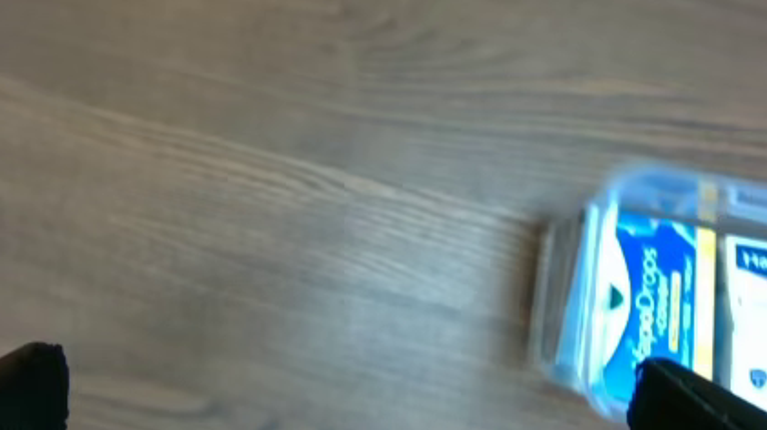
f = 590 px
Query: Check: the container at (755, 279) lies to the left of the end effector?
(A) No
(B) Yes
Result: A
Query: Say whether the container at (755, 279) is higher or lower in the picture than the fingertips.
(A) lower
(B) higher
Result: B
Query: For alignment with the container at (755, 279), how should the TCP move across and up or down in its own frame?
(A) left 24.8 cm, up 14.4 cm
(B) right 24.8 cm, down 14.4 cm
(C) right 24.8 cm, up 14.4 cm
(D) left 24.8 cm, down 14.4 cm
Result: B
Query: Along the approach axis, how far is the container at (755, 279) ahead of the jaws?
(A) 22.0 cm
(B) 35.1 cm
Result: A
